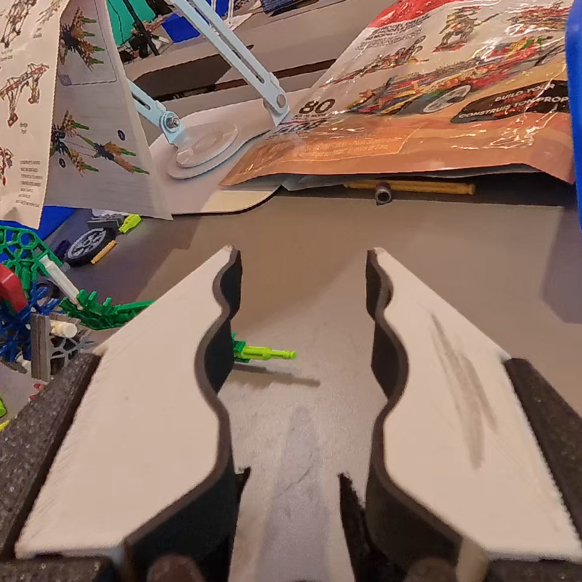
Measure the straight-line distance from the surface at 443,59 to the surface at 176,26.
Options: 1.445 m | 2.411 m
2.411 m
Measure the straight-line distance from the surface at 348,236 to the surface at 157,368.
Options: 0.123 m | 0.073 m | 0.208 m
0.208 m
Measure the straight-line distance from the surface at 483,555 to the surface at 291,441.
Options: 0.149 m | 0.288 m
0.149 m
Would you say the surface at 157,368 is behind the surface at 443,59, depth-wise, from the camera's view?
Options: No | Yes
No
